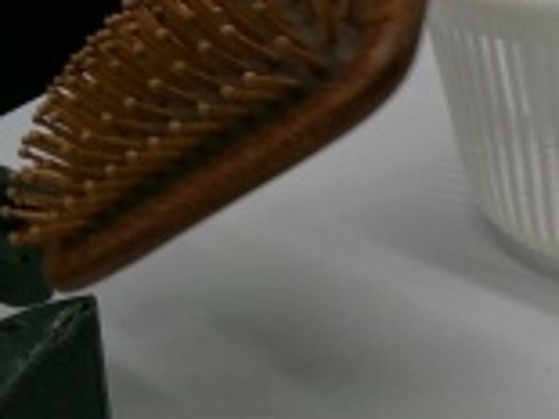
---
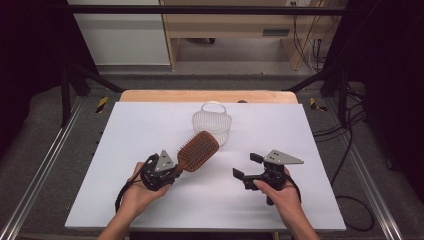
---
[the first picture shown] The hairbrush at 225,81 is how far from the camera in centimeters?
19.6 cm
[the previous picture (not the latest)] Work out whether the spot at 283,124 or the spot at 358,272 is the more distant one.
the spot at 358,272
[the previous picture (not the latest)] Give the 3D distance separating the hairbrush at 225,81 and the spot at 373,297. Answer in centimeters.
11.0 cm
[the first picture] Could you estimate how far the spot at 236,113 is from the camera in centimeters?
19.1 cm
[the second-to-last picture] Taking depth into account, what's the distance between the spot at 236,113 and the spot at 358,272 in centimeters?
11.6 cm
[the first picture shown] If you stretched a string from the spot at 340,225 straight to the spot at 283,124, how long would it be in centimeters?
14.4 cm
